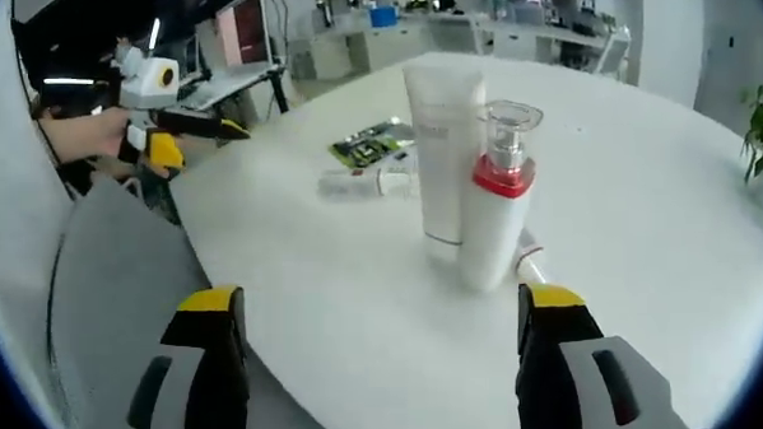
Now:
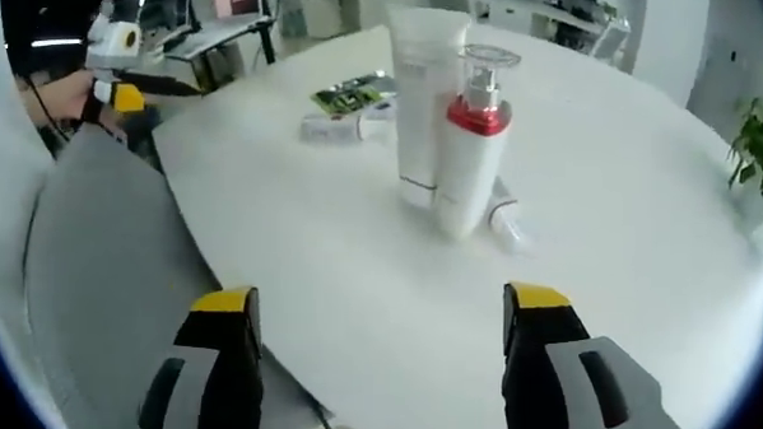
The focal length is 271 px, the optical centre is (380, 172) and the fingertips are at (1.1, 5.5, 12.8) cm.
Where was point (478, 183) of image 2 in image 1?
[504, 239]
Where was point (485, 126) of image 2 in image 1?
[511, 189]
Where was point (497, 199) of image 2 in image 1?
[523, 248]
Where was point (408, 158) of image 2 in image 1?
[432, 216]
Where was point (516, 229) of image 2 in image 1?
[543, 273]
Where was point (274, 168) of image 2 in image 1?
[295, 225]
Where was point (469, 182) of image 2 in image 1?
[495, 239]
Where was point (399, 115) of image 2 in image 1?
[421, 171]
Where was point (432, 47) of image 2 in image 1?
[453, 109]
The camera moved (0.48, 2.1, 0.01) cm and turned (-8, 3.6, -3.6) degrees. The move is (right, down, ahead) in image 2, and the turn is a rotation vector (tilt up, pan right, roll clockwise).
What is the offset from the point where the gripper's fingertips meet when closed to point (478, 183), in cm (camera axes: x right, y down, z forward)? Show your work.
Match in image 1: (504, 239)
Lens distortion: too large to triangulate
Depth ≈ 18.7 cm
Right of the camera ≈ 7.1 cm
Down from the camera ≈ 0.9 cm
Offset = (right, down, depth) - fingertips = (7.1, 0.9, 18.7) - (1.1, 5.5, 12.8) = (6.0, -4.6, 5.9) cm
Is that point where the fingertips would close? no
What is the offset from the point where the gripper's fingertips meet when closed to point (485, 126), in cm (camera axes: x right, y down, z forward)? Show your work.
Match in image 1: (511, 189)
Lens distortion: too large to triangulate
Depth ≈ 15.5 cm
Right of the camera ≈ 6.5 cm
Down from the camera ≈ -2.8 cm
Offset = (right, down, depth) - fingertips = (6.5, -2.8, 15.5) - (1.1, 5.5, 12.8) = (5.4, -8.3, 2.7) cm
Is that point where the fingertips would close? no
